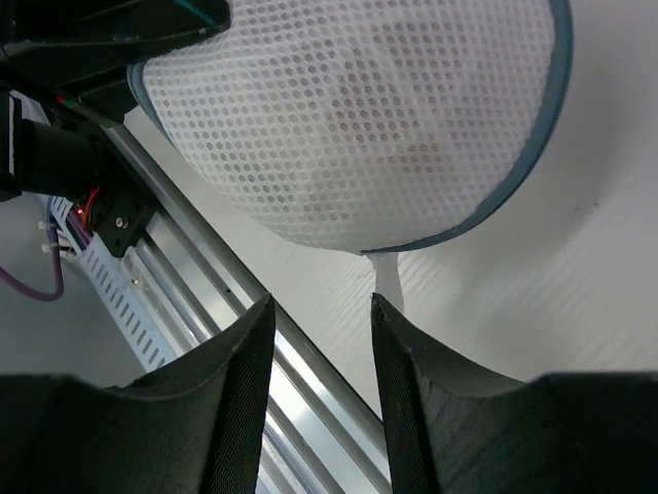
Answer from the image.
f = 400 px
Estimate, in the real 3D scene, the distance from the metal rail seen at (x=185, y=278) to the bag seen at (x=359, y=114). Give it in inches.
Estimated: 10 inches.
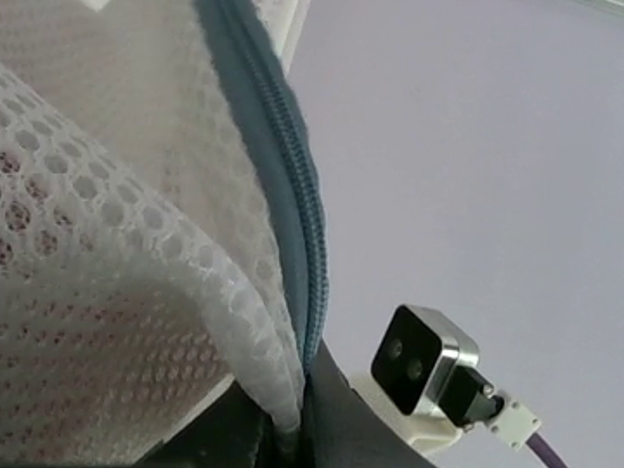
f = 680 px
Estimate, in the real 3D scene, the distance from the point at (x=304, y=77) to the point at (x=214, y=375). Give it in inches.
Estimated: 30 inches.
